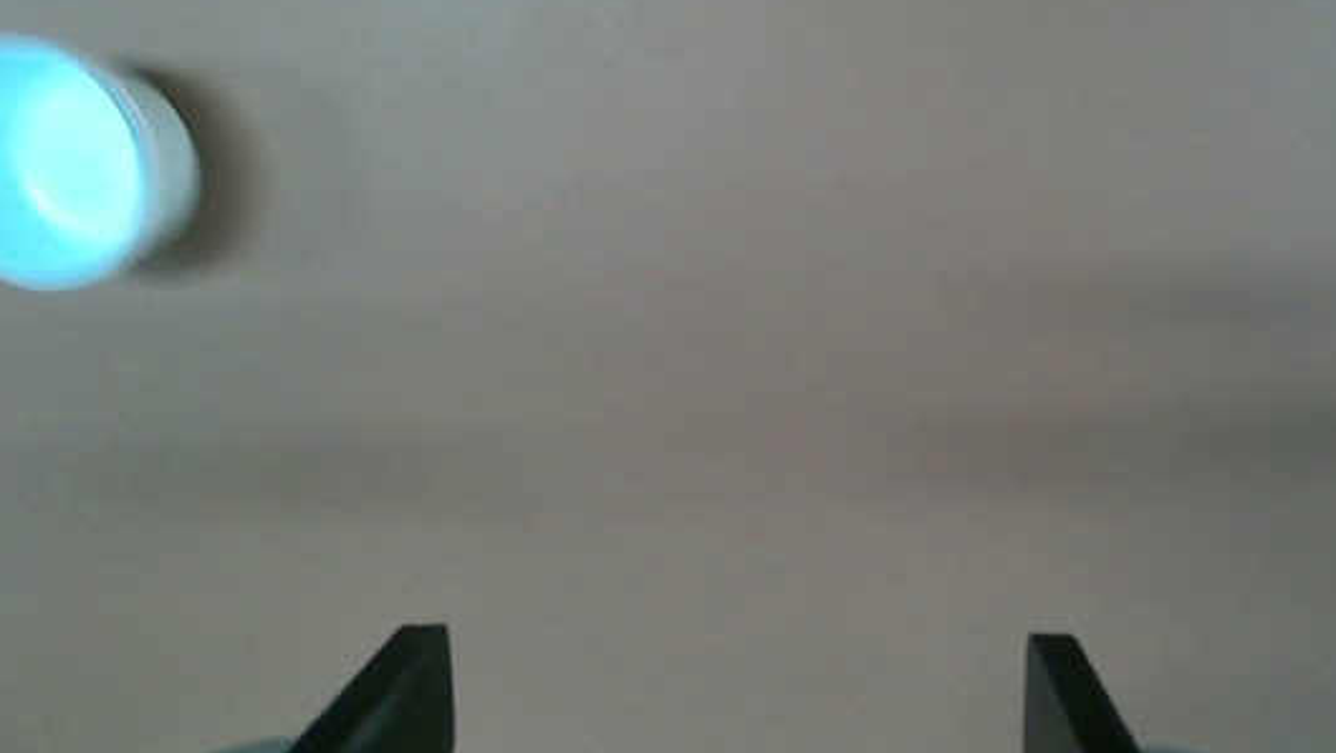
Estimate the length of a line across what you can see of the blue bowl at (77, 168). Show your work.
Real size ≈ 11.4 cm
Opposite edges: (99, 64), (99, 281)
Size in the image = 281 − 64 = 217 px
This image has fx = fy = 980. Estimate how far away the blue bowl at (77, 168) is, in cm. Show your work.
Distance from the camera = focal length × real size ÷ size in the image = 980 × 11.4 ÷ 217 = 51.5 cm
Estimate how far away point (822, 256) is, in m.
0.53
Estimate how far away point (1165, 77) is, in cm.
50.3
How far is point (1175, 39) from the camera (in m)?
0.50
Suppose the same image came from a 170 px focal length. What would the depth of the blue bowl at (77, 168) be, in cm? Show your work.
Distance from the camera = focal length × real size ÷ size in the image = 170 × 11.4 ÷ 217 = 8.9 cm
